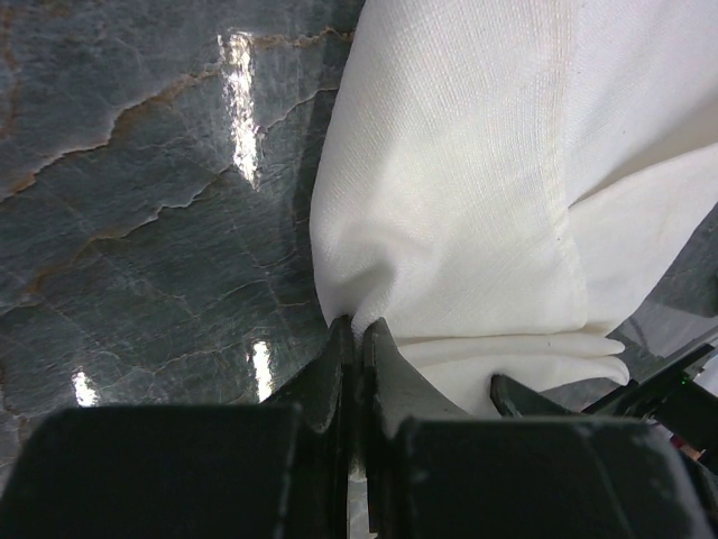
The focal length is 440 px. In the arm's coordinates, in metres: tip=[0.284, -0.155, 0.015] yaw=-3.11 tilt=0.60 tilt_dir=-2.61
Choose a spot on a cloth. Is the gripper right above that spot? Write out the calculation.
Cloth: pixel (517, 176)
Spot straight below the gripper: (348, 312)
Gap right in the image: about 0.072 m
Gap up in the image: about 0.036 m
Image right, in the arm's axes = (cos(yaw), sin(yaw)) = (cos(-3.11), sin(-3.11)) = (-1.000, -0.032)
Image up, in the arm's axes = (-sin(yaw), cos(yaw)) = (0.032, -1.000)
Move = gap right * image right + gap up * image up = 0.072 * (-1.000, -0.032) + 0.036 * (0.032, -1.000) = (-0.071, -0.038) m
New position = tip + move = (0.284, -0.155) + (-0.071, -0.038) = (0.213, -0.193) m
Length of the move = sqrt((-0.071)^2 + (-0.038)^2) = 0.081 m
Lined up (within 0.02 m)? 0.081 >= 0.02, so no
